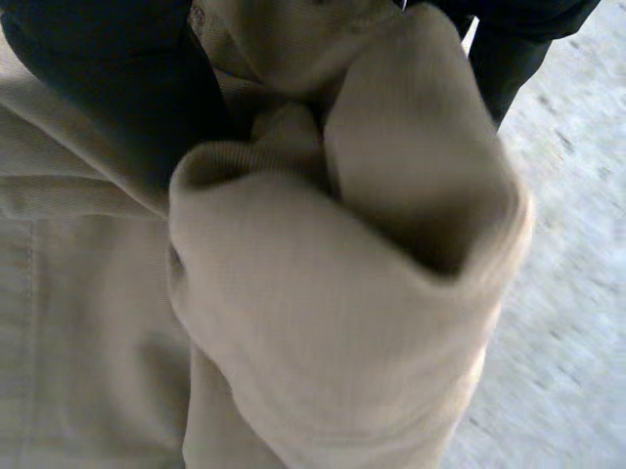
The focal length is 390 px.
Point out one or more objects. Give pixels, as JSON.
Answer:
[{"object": "beige cloth", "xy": [333, 275]}]

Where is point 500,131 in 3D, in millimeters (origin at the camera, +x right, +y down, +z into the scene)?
(296, -155, 595)

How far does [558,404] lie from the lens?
1.697 feet

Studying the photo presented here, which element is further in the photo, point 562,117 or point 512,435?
point 562,117

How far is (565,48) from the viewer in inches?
25.28

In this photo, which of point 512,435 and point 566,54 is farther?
point 566,54

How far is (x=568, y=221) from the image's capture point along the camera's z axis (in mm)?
576

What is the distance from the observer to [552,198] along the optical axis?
1.905 ft

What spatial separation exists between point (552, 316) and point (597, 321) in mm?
69

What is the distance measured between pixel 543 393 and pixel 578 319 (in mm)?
118

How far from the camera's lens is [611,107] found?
0.627 meters

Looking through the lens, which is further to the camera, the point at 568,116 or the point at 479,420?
the point at 568,116

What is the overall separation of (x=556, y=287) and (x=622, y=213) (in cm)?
17.1

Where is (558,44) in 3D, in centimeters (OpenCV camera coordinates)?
(42.0, -31.6, 64.3)

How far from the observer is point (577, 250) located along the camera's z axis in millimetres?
567

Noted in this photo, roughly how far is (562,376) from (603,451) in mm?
104

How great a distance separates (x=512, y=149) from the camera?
1.933 feet

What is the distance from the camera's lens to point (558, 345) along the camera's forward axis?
53.4cm
